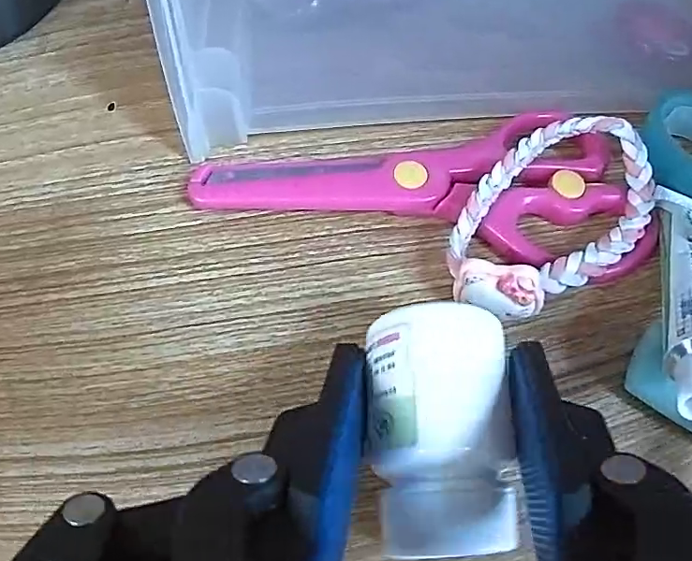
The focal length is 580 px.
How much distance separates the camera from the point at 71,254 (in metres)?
0.150

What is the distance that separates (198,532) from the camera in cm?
7.0

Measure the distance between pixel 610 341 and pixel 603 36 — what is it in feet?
0.287

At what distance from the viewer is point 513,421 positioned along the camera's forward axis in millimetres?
105

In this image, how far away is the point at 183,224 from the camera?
155 mm

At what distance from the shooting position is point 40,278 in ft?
0.479

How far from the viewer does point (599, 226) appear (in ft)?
0.508

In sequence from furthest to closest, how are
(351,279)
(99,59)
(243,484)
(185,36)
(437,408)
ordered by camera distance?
(99,59), (351,279), (185,36), (437,408), (243,484)

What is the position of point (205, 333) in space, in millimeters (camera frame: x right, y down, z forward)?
(-35, 13, 139)

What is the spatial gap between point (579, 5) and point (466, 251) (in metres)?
0.074

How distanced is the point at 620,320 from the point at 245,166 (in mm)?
111

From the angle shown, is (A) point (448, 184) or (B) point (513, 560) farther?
(A) point (448, 184)

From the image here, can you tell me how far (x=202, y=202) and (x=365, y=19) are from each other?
6.5 centimetres

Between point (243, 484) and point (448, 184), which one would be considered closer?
point (243, 484)

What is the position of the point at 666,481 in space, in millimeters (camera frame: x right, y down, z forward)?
(44, 30, 70)

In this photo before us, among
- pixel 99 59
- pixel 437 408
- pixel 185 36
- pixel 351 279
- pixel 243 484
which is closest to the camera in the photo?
pixel 243 484

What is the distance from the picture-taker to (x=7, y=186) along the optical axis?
0.529 feet

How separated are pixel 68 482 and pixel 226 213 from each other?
0.083 m

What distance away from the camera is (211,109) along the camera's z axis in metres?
0.153

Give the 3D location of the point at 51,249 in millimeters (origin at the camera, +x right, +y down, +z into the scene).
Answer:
(-86, -7, 151)

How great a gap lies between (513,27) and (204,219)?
0.099 metres

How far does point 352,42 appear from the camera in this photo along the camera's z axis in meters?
0.139
